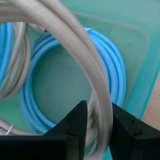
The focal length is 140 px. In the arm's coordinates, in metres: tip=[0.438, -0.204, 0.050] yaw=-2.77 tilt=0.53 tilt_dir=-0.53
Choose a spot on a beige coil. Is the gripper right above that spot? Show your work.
Beige coil: pixel (101, 106)
Going straight down, the gripper lands at: (104, 100)
Error right in the image ≈ 0.012 m (measured parallel to the ground, though from here the point appears left of the landing spot)
Error up in the image ≈ 0.004 m
Image right, in the arm's axes = (cos(yaw), sin(yaw)) = (cos(-2.77), sin(-2.77)) = (-0.932, -0.363)
Image up, in the arm's axes = (-sin(yaw), cos(yaw)) = (0.363, -0.932)
Move = error right × image right + error up × image up = 0.012 × (-0.932, -0.363) + 0.004 × (0.363, -0.932) = (-0.010, -0.008) m
New position = tip + move = (0.438, -0.204) + (-0.010, -0.008) = (0.428, -0.212) m
Length of the move = √((-0.010)² + (-0.008)²) = 0.013 m
Lined up (within 0.02 m)? 0.013 < 0.02, so yes
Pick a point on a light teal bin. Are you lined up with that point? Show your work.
Light teal bin: pixel (159, 44)
Going straight down, the gripper lands at: (104, 100)
Error right in the image ≈ 0.052 m
Error up in the image ≈ 0.055 m
Image right, in the arm's axes = (cos(yaw), sin(yaw)) = (cos(-2.77), sin(-2.77)) = (-0.932, -0.363)
Image up, in the arm's axes = (-sin(yaw), cos(yaw)) = (0.363, -0.932)
Move = error right × image right + error up × image up = 0.052 × (-0.932, -0.363) + 0.055 × (0.363, -0.932) = (-0.028, -0.070) m
New position = tip + move = (0.438, -0.204) + (-0.028, -0.070) = (0.410, -0.274) m
Length of the move = √((-0.028)² + (-0.070)²) = 0.075 m
Lined up (within 0.02 m)? 0.075 ≥ 0.02, so no
